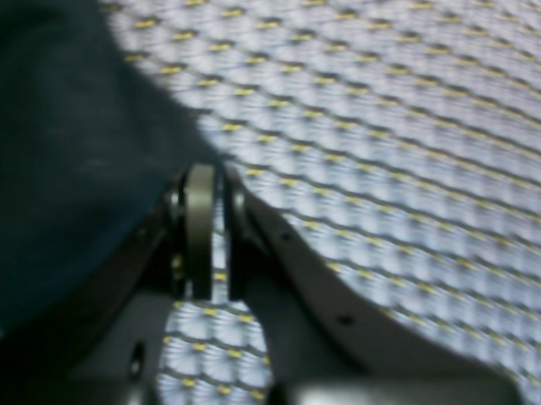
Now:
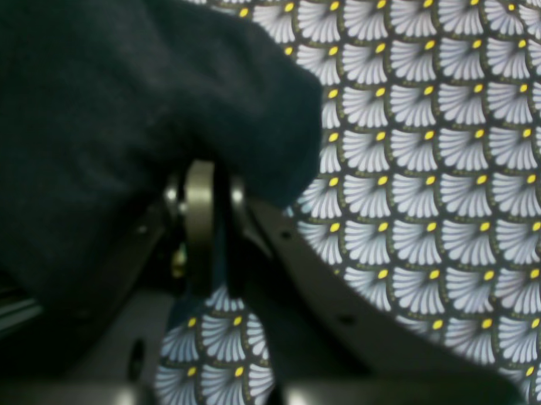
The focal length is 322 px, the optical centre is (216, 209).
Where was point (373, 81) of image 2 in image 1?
[284, 171]
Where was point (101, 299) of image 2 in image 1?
on the gripper
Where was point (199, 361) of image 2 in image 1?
hidden
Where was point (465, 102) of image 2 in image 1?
[343, 207]
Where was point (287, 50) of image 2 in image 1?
[227, 126]
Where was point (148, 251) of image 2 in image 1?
on the gripper
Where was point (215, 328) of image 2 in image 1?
hidden
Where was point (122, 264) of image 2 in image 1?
on the gripper
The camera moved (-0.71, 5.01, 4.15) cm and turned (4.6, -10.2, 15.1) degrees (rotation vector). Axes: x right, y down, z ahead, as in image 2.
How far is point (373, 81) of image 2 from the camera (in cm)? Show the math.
In image 1: (284, 171)
Lens distortion: small
Corrected for the turn = (284, 171) rotated by (-4.6, 10.2, -15.1) degrees = (336, 171)
Parallax in y = 171 - 81 = 90 px
Pixels from centre = 171 - 209 = -38 px
Depth = (focal length * move down - pixels from centre * move ahead) / parallax = (322 * 5.01 - (-38) * 4.15) / 90 = (1613.22 - (-157.7)) / 90 = 1770.92 / 90 = 19.7 cm
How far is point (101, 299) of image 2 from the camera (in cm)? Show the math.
In image 1: it moves with the camera, so can't triangulate
Estimated depth: about 6.3 cm
